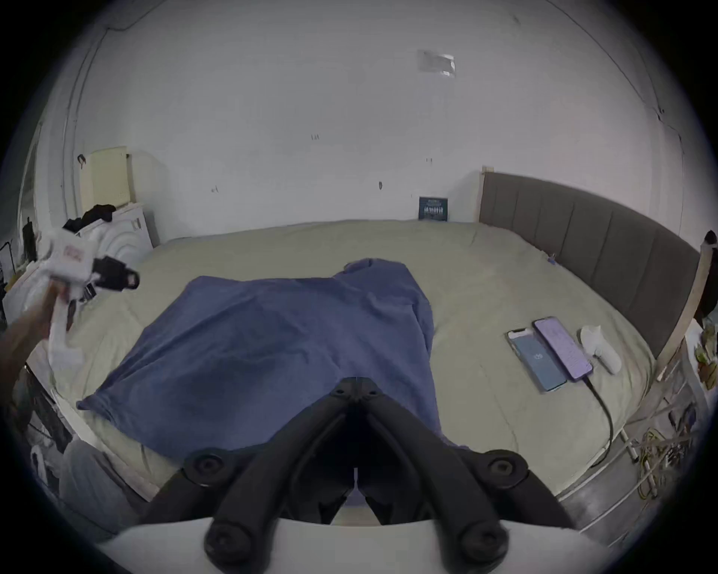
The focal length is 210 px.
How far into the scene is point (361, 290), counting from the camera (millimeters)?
447
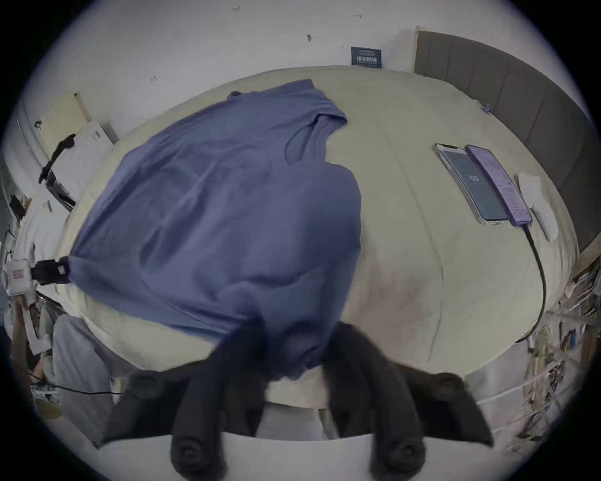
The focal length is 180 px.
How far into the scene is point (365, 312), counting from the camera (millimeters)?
119
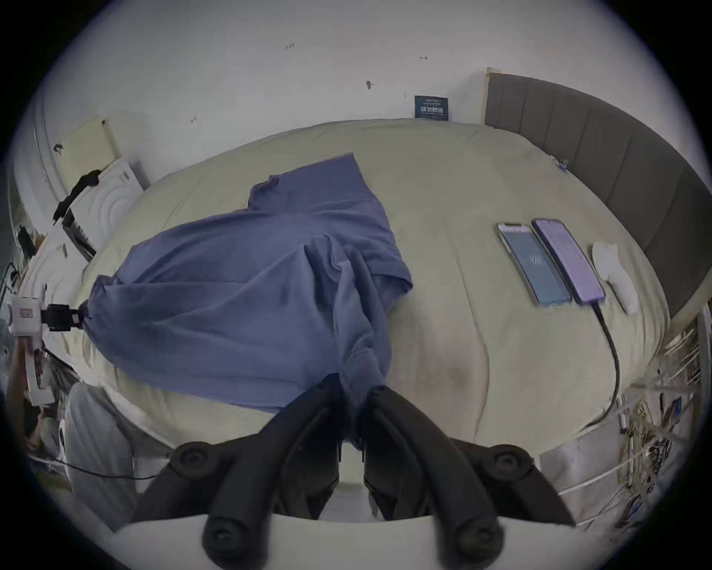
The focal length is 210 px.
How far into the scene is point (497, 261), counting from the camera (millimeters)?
221
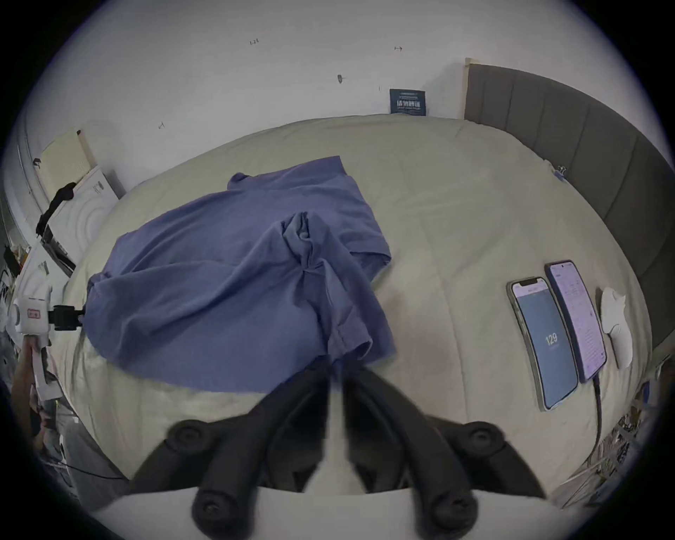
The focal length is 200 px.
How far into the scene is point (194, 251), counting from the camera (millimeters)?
224
